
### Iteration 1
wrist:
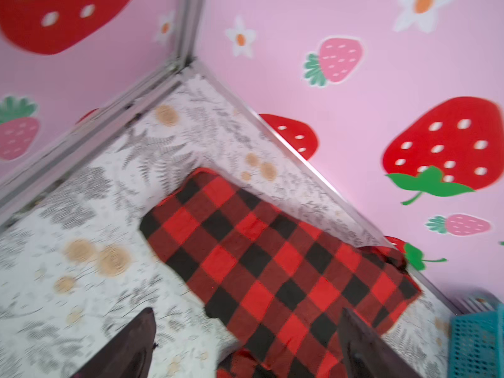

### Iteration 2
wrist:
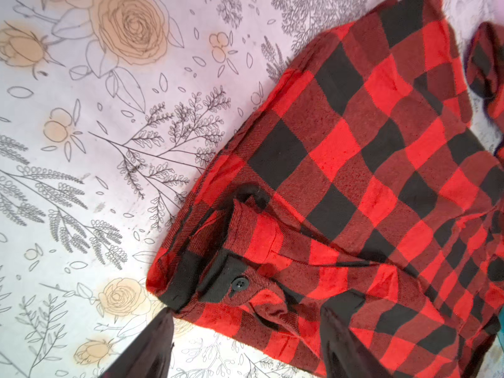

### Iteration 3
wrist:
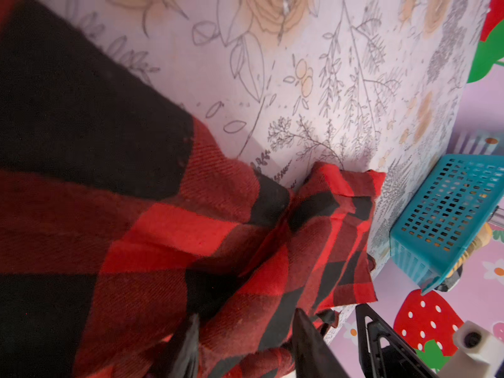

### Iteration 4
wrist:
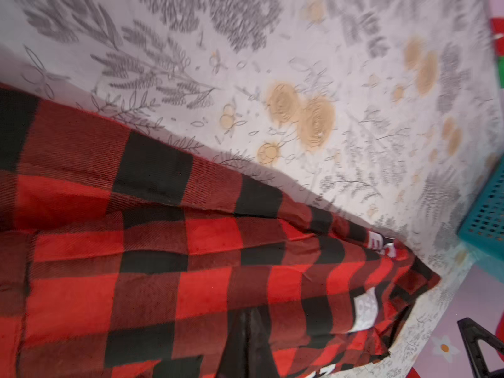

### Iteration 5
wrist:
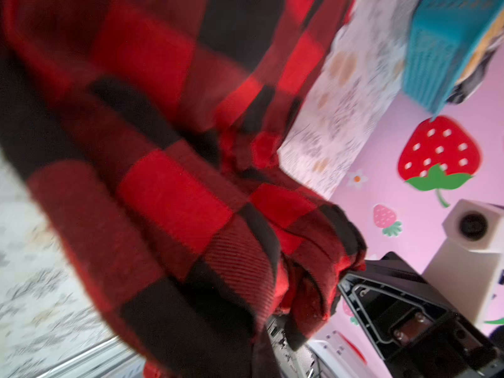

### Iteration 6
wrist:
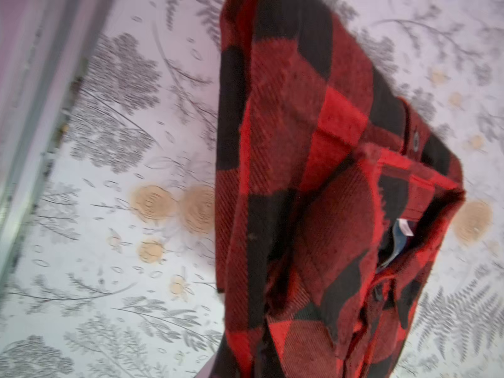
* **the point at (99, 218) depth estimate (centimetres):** 16.4
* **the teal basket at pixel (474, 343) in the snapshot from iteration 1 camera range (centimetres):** 46.8
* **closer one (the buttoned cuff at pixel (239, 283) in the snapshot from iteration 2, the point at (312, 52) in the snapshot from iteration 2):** buttoned cuff at pixel (239, 283) in the snapshot from iteration 2
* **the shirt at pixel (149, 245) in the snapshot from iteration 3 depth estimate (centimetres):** 7.9
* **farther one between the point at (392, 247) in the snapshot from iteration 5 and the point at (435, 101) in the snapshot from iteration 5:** point at (392, 247) in the snapshot from iteration 5
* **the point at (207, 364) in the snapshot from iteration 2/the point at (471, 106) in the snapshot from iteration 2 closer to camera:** point at (207, 364) in the snapshot from iteration 2
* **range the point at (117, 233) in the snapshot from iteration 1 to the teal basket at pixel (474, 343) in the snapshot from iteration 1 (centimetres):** 76.0
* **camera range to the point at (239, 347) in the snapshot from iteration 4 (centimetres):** 6.8
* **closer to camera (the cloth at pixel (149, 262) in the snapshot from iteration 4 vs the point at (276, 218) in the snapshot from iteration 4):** cloth at pixel (149, 262) in the snapshot from iteration 4
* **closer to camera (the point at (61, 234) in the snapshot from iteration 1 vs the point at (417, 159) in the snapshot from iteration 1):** point at (61, 234) in the snapshot from iteration 1
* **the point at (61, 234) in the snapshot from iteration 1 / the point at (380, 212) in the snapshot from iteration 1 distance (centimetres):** 60.2
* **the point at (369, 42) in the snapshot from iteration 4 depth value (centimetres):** 20.3
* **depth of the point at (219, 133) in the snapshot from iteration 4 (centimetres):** 15.9
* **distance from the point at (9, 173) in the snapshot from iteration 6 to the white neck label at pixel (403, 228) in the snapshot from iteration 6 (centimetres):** 28.3
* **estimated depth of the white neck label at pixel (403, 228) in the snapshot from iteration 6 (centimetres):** 14.8
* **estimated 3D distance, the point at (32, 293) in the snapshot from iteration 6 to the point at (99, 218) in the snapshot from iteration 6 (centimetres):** 8.0
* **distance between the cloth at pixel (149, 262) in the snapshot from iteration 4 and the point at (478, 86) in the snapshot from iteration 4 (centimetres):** 47.6
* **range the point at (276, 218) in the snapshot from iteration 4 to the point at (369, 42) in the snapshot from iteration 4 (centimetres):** 17.7
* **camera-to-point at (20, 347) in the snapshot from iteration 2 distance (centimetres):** 12.1
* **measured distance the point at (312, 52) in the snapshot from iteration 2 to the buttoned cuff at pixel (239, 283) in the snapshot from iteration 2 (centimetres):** 17.2
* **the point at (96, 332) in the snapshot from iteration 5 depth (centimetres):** 20.0
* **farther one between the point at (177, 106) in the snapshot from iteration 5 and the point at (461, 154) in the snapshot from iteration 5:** point at (461, 154) in the snapshot from iteration 5
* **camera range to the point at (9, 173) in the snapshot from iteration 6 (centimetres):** 14.9
